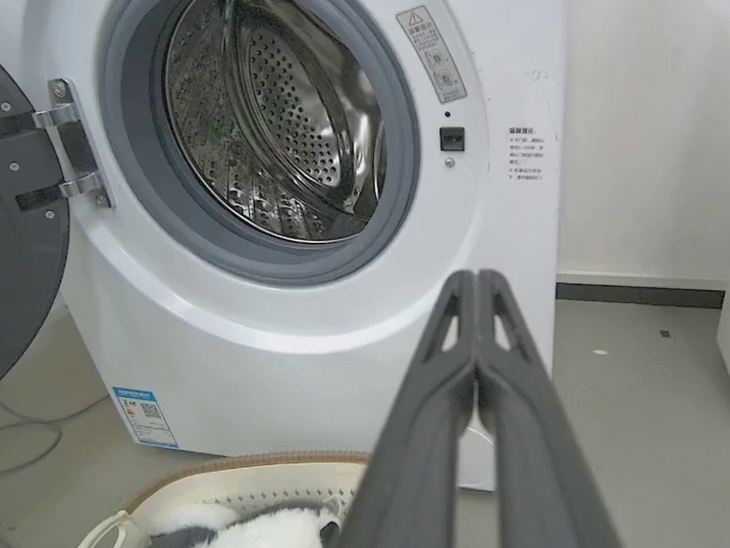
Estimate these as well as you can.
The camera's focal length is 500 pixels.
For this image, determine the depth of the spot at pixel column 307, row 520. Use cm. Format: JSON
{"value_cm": 53.4}
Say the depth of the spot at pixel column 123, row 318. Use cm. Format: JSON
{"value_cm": 68.3}
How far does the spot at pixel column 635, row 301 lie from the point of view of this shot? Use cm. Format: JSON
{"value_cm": 94.5}
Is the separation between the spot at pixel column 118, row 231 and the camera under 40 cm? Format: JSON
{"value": false}
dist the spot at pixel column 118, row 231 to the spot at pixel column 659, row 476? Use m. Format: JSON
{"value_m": 0.749}
